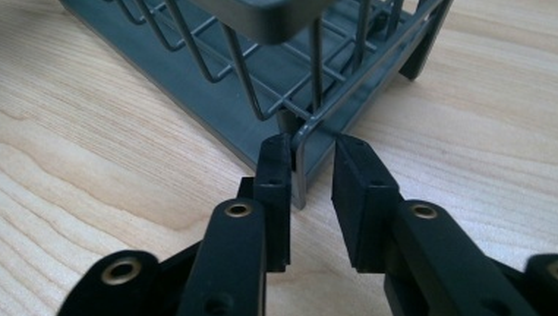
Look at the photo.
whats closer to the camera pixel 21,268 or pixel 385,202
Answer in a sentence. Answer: Pixel 385,202 sits closer.
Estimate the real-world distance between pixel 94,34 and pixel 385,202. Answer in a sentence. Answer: I'd say 22.6 centimeters.
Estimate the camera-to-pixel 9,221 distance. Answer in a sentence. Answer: Pixel 9,221 sits about 15.9 centimeters away.
